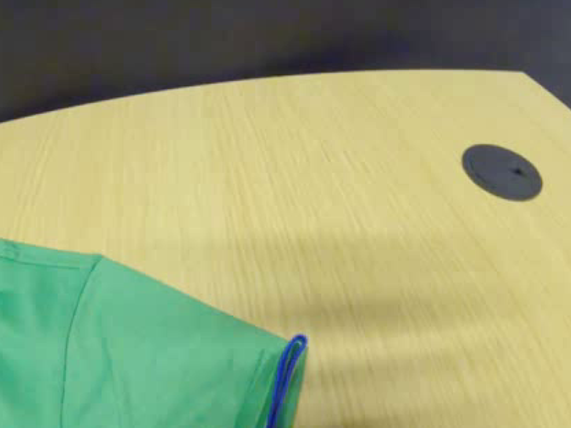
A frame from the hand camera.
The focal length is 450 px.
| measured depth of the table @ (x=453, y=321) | 18 cm |
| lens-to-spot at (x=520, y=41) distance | 35 cm |
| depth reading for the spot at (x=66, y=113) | 30 cm |
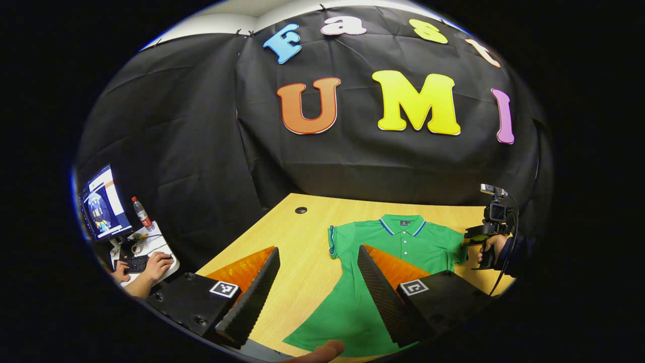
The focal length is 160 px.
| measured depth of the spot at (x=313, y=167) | 75 cm |
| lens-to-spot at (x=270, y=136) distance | 76 cm |
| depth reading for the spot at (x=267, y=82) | 68 cm |
